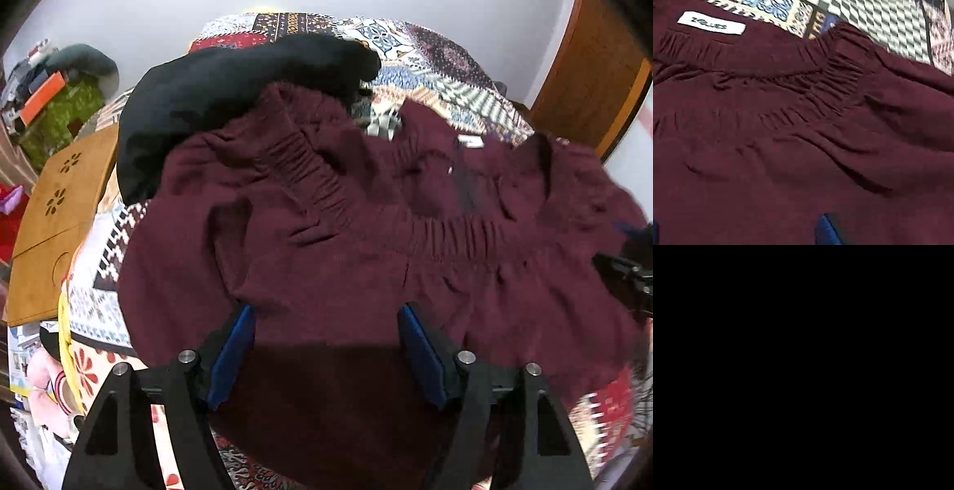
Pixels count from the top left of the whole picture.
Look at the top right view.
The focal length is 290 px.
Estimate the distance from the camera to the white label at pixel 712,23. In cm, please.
24.7 centimetres

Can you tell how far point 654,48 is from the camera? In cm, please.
19.4 centimetres

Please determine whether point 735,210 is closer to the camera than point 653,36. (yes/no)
Yes

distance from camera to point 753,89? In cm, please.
20.6 centimetres

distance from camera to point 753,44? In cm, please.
24.1 centimetres

